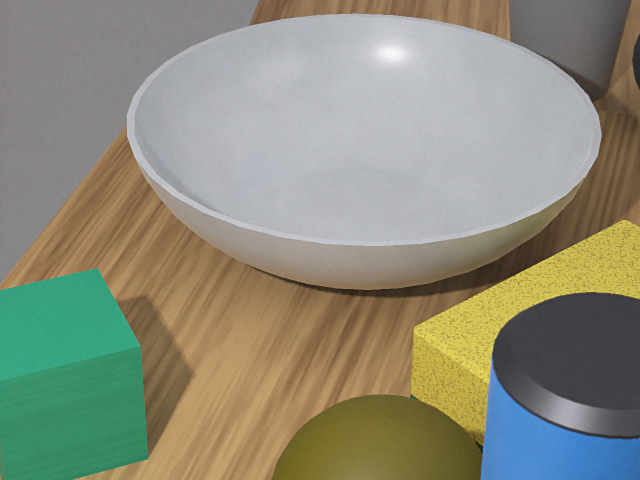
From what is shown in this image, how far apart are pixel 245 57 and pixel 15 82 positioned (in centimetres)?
145.7

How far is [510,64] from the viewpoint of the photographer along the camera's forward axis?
678mm

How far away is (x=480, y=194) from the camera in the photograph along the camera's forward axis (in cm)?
65.9

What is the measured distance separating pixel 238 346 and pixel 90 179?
0.454 ft

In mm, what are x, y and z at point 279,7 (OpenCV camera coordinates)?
(-22, -124, 829)

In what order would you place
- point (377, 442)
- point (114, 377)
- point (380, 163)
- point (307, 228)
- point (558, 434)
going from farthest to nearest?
point (380, 163) → point (307, 228) → point (114, 377) → point (377, 442) → point (558, 434)

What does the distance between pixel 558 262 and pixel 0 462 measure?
0.209m

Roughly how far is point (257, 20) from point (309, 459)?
41.9 centimetres

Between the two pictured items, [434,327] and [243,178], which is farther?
[243,178]

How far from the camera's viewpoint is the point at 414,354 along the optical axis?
0.534m

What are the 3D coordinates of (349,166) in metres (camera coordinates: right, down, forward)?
(0.013, -0.032, 0.682)

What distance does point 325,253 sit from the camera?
550 mm

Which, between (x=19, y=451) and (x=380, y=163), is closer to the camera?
(x=19, y=451)

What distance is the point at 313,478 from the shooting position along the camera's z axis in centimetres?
43.3

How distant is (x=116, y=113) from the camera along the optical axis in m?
2.021

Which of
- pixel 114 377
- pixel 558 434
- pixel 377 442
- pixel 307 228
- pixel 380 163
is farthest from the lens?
pixel 380 163

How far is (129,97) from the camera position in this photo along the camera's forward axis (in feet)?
6.750

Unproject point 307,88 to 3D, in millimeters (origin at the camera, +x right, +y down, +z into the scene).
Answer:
(-6, -68, 699)

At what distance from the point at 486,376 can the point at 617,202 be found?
185 mm

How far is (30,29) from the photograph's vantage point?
2226mm

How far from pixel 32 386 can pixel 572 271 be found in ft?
0.646

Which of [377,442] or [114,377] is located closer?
[377,442]

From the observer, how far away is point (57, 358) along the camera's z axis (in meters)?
0.494
